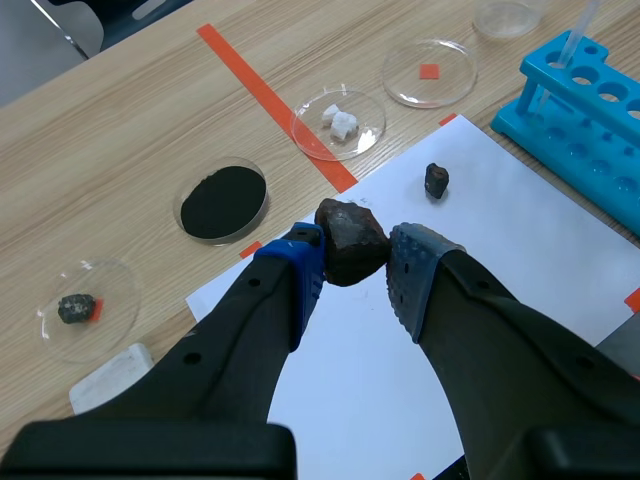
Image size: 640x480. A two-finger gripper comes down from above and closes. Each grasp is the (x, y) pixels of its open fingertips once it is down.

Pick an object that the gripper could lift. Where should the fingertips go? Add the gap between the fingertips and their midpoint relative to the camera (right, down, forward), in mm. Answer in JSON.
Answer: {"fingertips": [[65, 338], [98, 286]], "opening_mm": 48, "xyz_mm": [-204, 55, 331]}

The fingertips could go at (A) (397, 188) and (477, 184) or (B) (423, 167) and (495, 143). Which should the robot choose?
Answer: A

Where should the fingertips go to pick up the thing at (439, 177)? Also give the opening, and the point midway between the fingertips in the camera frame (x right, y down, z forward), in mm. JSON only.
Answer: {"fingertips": [[411, 183], [461, 188]], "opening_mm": 41, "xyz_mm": [94, -51, 328]}

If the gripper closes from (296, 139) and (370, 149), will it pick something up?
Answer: No

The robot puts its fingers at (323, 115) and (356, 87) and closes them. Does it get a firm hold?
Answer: No

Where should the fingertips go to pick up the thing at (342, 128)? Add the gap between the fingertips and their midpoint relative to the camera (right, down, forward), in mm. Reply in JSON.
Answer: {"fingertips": [[317, 113], [361, 137]], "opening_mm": 57, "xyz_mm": [15, -118, 379]}

